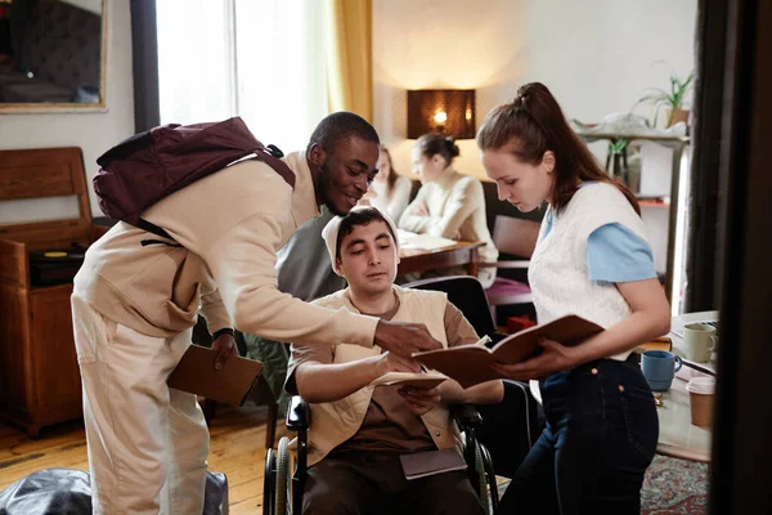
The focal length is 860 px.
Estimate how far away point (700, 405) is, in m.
1.968
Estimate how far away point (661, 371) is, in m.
2.162
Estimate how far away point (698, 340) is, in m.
2.400
